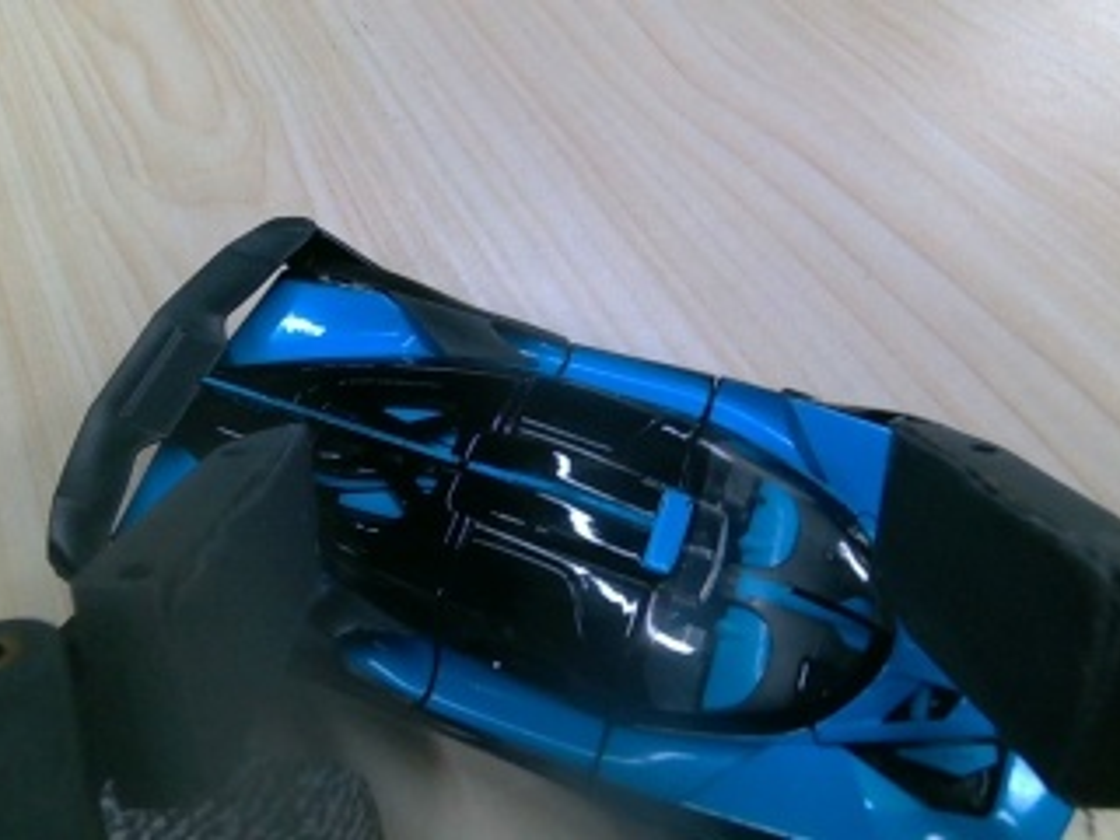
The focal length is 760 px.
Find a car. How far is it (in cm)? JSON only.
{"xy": [596, 596], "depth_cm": 9.8}
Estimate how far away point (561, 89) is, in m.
0.191
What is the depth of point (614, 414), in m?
0.111
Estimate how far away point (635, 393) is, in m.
0.122
